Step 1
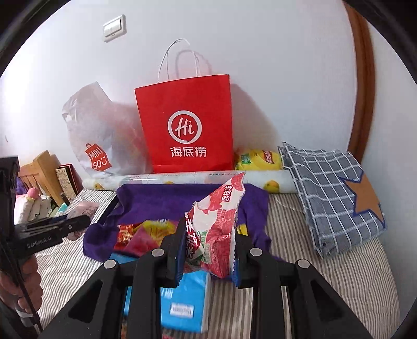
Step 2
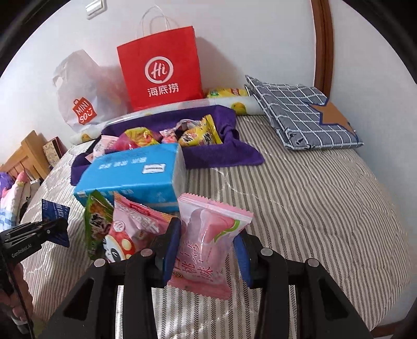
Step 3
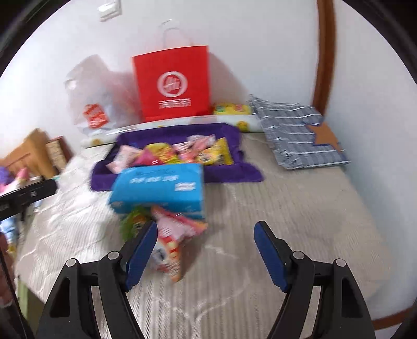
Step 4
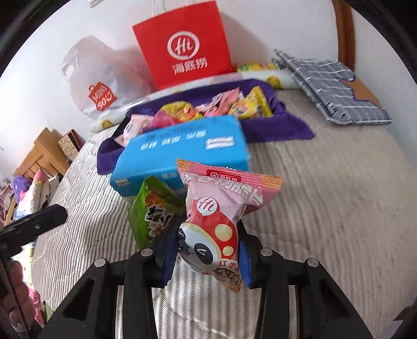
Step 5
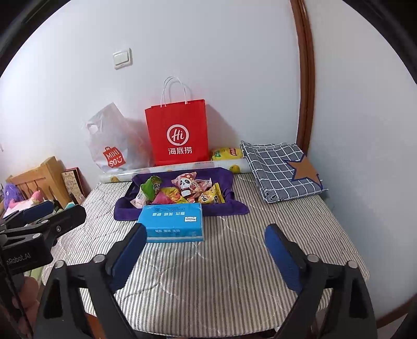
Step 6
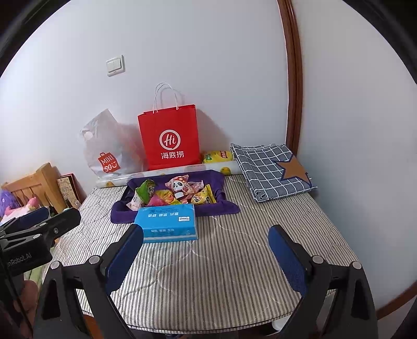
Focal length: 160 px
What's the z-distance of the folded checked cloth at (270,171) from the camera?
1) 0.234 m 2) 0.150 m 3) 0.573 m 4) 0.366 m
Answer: 3
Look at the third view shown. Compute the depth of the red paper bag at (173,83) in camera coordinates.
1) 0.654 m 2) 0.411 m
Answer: 2
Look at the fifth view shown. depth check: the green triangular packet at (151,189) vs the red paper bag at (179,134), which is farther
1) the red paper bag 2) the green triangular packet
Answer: 1
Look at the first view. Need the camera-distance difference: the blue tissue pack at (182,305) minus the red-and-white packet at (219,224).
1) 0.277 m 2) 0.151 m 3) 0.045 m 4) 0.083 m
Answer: 3
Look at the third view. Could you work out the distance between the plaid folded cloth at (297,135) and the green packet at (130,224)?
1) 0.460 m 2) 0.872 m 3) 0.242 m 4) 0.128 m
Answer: 1
